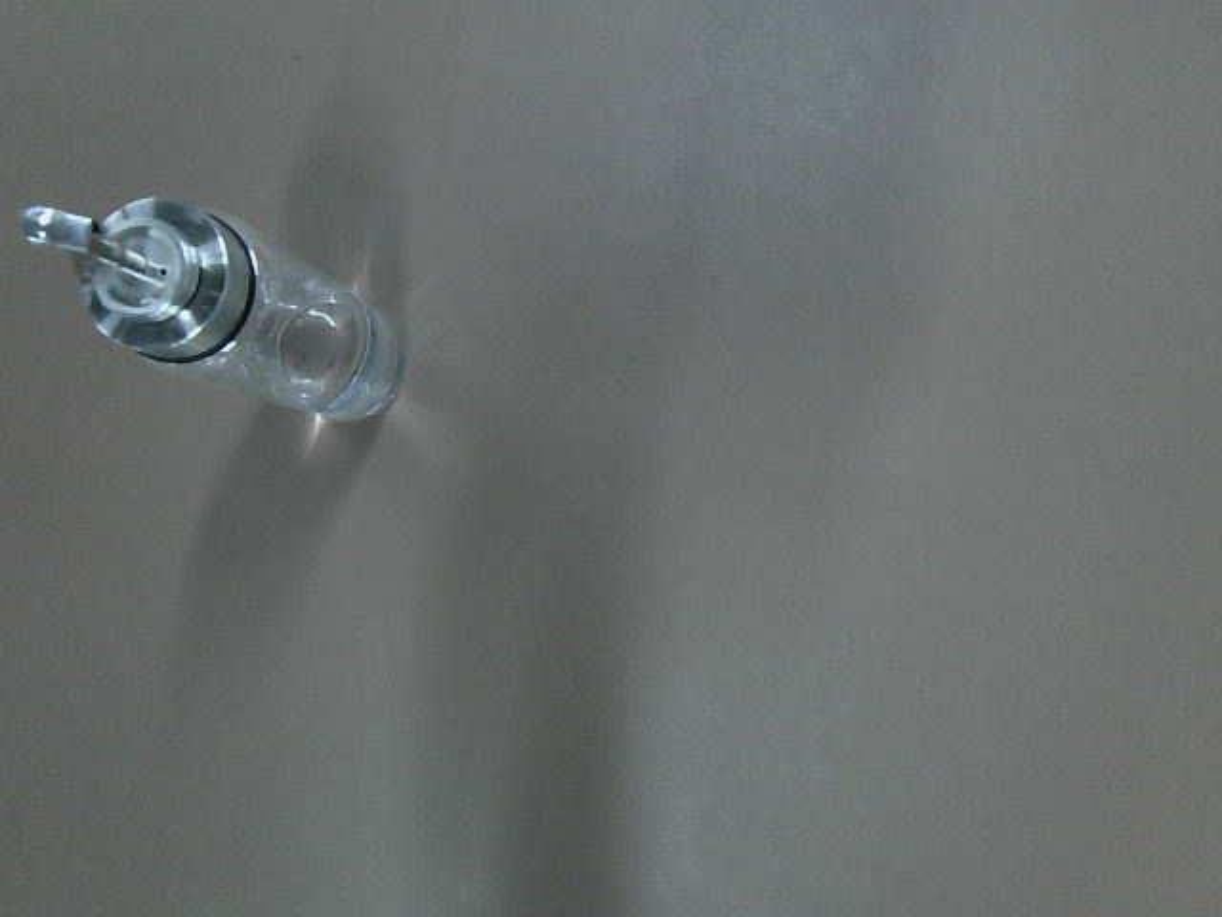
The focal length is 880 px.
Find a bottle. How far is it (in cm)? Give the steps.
Position in the image: (184, 287)
Edge pixels: (183, 375), (236, 221)
Span in the image = sqrt((236 - 183)^2 + (375 - 221)^2) = 163 px
True span ≈ 5.6 cm
Distance from the camera = focal length * true span / span in the image = 880 * 5.6 / 163 = 30.2 cm
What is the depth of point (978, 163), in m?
0.429
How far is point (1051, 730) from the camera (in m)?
0.415
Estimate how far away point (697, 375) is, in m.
0.434
